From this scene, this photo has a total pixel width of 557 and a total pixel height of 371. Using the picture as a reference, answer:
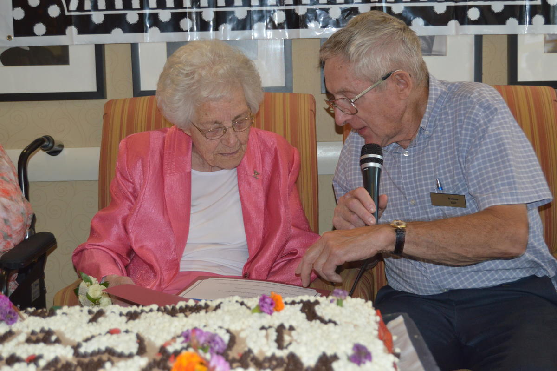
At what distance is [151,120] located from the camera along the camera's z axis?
2145 millimetres

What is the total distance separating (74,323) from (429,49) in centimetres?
208

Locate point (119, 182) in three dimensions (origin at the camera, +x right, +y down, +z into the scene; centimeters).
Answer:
(-57, -1, 184)

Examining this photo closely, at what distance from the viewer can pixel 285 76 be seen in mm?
2445

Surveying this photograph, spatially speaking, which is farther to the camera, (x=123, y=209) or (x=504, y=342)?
(x=123, y=209)

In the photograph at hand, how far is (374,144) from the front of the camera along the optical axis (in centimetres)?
142

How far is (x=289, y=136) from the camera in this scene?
213 cm

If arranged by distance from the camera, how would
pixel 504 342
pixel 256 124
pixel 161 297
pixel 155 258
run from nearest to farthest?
pixel 161 297, pixel 504 342, pixel 155 258, pixel 256 124

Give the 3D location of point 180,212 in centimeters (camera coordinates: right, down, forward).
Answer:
(-35, 9, 182)

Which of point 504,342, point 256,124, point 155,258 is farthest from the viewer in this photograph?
point 256,124

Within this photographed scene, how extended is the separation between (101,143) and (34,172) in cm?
57

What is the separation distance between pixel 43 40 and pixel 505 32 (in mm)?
2160

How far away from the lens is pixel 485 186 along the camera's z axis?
1.43m

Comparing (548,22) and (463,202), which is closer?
(463,202)

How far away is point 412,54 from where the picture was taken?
158 centimetres

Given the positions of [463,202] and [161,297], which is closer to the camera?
[161,297]

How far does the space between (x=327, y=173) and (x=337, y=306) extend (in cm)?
171

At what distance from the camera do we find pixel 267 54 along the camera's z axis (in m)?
2.43

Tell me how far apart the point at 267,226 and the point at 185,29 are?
111cm

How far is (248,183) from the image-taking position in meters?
1.87

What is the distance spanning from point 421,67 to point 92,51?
1.62 meters

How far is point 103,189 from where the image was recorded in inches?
83.9

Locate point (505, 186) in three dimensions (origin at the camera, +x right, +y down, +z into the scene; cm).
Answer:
(61, 0, 139)
